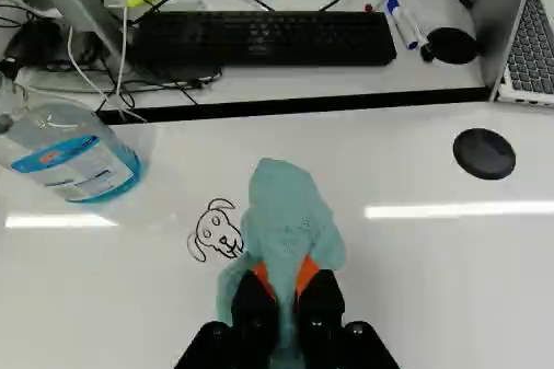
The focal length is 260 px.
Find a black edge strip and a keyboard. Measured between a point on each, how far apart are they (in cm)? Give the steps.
Black edge strip: pixel (429, 97), depth ≈ 43.0 cm
Keyboard: pixel (224, 37), depth ≈ 43.4 cm
Offset across the image ≈ 35.4 cm
Depth offset = 43.4 - 43.0 = 0.4 cm
Straight-line distance = √(offset across the image² + depth offset²) = √(35.4² + 0.4²) = 35.4 cm
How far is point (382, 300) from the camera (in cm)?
32.5
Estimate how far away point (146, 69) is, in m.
0.443
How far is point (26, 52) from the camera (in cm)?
42.7
